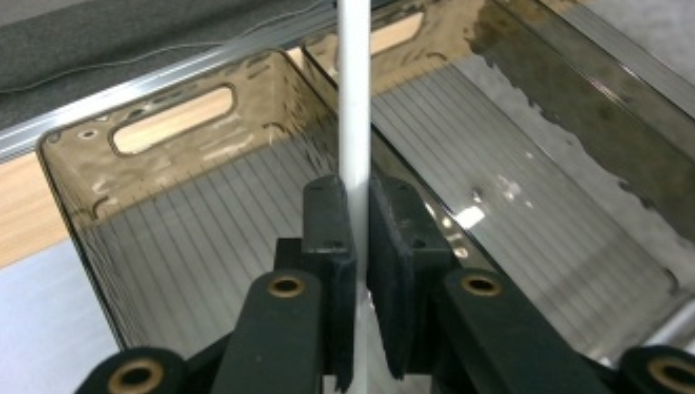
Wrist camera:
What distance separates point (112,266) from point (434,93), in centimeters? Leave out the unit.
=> 27.7
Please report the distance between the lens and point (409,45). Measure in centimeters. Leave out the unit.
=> 37.7
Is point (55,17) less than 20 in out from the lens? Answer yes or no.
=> no
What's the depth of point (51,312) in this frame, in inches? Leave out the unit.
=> 10.4
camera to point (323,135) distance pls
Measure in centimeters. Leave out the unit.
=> 30.0
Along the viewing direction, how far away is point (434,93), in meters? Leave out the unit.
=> 0.385
